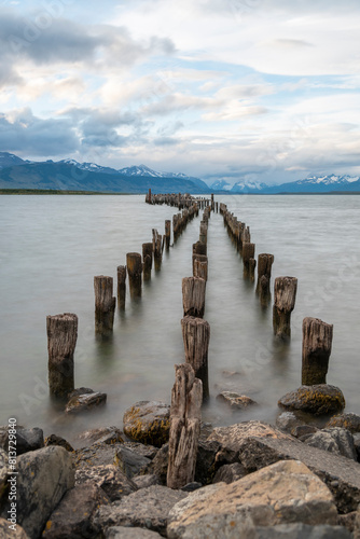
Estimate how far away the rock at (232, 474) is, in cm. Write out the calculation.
Edges: (212, 482), (245, 468)
True span ≈ 32.4 cm
Apparent span = √((245 − 212)² + (482 − 468)²) = 36 px
Focal length ≈ 460 px
Depth = focal length × true span ÷ apparent span = 460 × 32.4 ÷ 36 = 414.0 cm
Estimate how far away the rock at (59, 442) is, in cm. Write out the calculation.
Edges: (44, 442), (74, 449)
True span ≈ 35.4 cm
Apparent span = √((74 − 44)² + (449 − 442)²) = 31 px
Depth = focal length × true span ÷ apparent span = 460 × 35.4 ÷ 31 = 525.3 cm
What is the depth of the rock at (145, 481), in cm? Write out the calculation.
Edges: (133, 483), (158, 478)
True span ≈ 24.5 cm
Apparent span = √((158 − 133)² + (483 − 478)²) = 25 px
Depth = focal length × true span ÷ apparent span = 460 × 24.5 ÷ 25 = 450.8 cm
